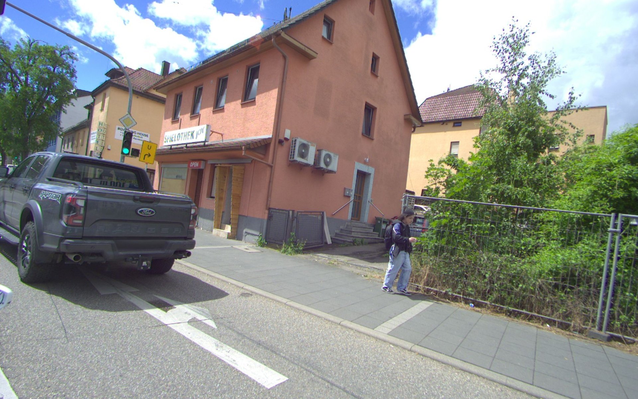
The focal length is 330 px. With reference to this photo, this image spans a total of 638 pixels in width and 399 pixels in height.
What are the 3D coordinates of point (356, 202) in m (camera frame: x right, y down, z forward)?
(1.60, -0.24, 14.46)

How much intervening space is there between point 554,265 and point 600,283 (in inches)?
25.6

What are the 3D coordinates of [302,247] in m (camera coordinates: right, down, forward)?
(-0.54, 1.14, 9.98)

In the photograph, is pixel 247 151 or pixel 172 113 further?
pixel 172 113

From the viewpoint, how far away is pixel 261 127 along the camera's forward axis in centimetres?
1107

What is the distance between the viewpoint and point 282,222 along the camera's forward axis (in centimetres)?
1105

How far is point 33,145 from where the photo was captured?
96.7 ft

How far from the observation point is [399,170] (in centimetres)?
1627

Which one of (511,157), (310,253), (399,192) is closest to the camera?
(511,157)

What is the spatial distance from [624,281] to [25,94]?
134 ft

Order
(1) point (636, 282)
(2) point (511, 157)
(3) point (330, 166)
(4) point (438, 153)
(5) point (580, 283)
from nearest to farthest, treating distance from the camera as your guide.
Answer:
(1) point (636, 282) → (5) point (580, 283) → (2) point (511, 157) → (3) point (330, 166) → (4) point (438, 153)

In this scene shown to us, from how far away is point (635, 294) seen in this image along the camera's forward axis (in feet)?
17.1

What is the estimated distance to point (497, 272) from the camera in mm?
6175

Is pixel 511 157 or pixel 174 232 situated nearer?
pixel 174 232

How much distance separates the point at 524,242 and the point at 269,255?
6244 millimetres

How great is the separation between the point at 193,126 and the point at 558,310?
47.1ft

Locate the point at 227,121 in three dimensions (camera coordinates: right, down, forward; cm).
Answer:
(-363, -327, 1276)

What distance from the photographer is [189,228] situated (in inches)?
186

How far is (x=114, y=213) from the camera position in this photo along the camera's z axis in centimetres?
384

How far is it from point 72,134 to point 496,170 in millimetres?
40581

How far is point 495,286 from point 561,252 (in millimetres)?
1526

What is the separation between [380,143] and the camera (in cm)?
1505
